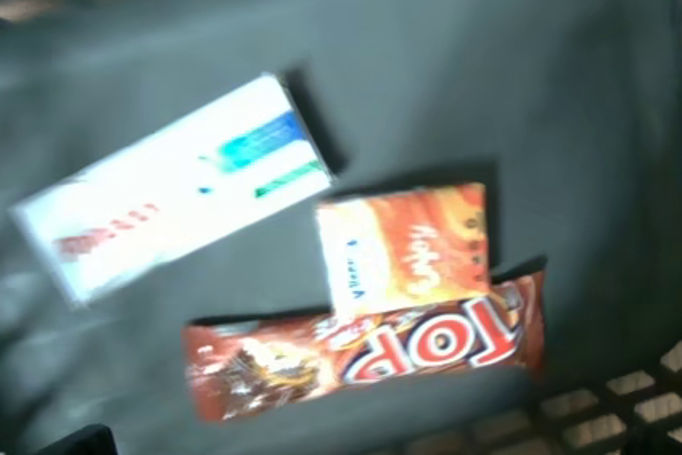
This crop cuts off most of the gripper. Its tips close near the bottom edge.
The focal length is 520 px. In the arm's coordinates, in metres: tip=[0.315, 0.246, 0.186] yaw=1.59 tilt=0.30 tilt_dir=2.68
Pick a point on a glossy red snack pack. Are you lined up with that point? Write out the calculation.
Glossy red snack pack: pixel (266, 364)
Where the gripper would land: (313, 275)
Error right in the picture ≈ -0.024 m
Error up in the picture ≈ -0.042 m
Picture right, in the arm's axes = (cos(yaw), sin(yaw)) = (cos(1.59), sin(1.59)) = (-0.019, 1.000)
Picture up, in the arm's axes = (-sin(yaw), cos(yaw)) = (-1.000, -0.019)
Move = error right * picture right + error up * picture up = -0.024 * (-0.019, 1.000) + (-0.042) * (-1.000, -0.019) = (0.042, -0.023) m
New position = tip + move = (0.315, 0.246) + (0.042, -0.023) = (0.357, 0.223) m
Length of the move = sqrt(0.042^2 + (-0.023)^2) = 0.048 m
Lined up (within 0.02 m)? 0.048 >= 0.02, so no
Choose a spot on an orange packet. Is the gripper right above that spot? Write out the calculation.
Orange packet: pixel (404, 245)
Where the gripper would land: (313, 275)
Error right in the picture ≈ 0.040 m
Error up in the picture ≈ 0.018 m
Picture right, in the arm's axes = (cos(yaw), sin(yaw)) = (cos(1.59), sin(1.59)) = (-0.019, 1.000)
Picture up, in the arm's axes = (-sin(yaw), cos(yaw)) = (-1.000, -0.019)
Move = error right * picture right + error up * picture up = 0.040 * (-0.019, 1.000) + 0.018 * (-1.000, -0.019) = (-0.019, 0.040) m
New position = tip + move = (0.315, 0.246) + (-0.019, 0.040) = (0.296, 0.286) m
Length of the move = sqrt((-0.019)^2 + 0.040^2) = 0.044 m
Lined up (within 0.02 m)? 0.044 >= 0.02, so no
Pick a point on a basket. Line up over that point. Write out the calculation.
Basket: pixel (652, 105)
Where the gripper would land: (313, 275)
Error right in the picture ≈ 0.164 m
Error up in the picture ≈ 0.084 m
Picture right, in the arm's axes = (cos(yaw), sin(yaw)) = (cos(1.59), sin(1.59)) = (-0.019, 1.000)
Picture up, in the arm's axes = (-sin(yaw), cos(yaw)) = (-1.000, -0.019)
Move = error right * picture right + error up * picture up = 0.164 * (-0.019, 1.000) + 0.084 * (-1.000, -0.019) = (-0.087, 0.162) m
New position = tip + move = (0.315, 0.246) + (-0.087, 0.162) = (0.228, 0.408) m
Length of the move = sqrt((-0.087)^2 + 0.162^2) = 0.184 m
Lined up before moving (within 0.02 m)? 0.184 >= 0.02, so no
